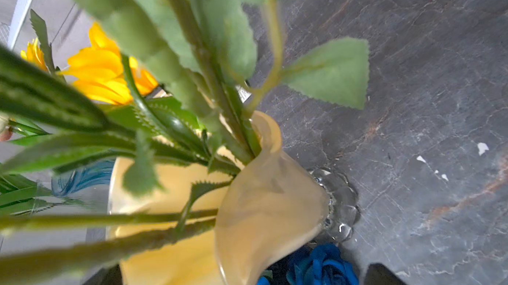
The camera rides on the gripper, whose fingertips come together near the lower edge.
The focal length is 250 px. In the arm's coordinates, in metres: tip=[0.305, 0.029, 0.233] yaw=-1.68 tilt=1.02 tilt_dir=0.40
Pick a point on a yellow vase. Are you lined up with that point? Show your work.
Yellow vase: pixel (221, 269)
Going straight down, the gripper lands at: (382, 251)
Error right in the image ~ -0.010 m
Error up in the image ~ 0.001 m
Image right, in the arm's axes = (cos(yaw), sin(yaw)) = (cos(-1.68), sin(-1.68)) = (-0.109, -0.994)
Image up, in the arm's axes = (-sin(yaw), cos(yaw)) = (0.994, -0.109)
Move = error right * image right + error up * image up = -0.010 * (-0.109, -0.994) + 0.001 * (0.994, -0.109) = (0.002, 0.010) m
Goal = tip + move = (0.305, 0.029) + (0.002, 0.010) = (0.307, 0.039) m
Length of the move = sqrt(0.002**2 + 0.010**2) = 0.010 m
Lined up (within 0.02 m)? 0.010 < 0.02, so yes
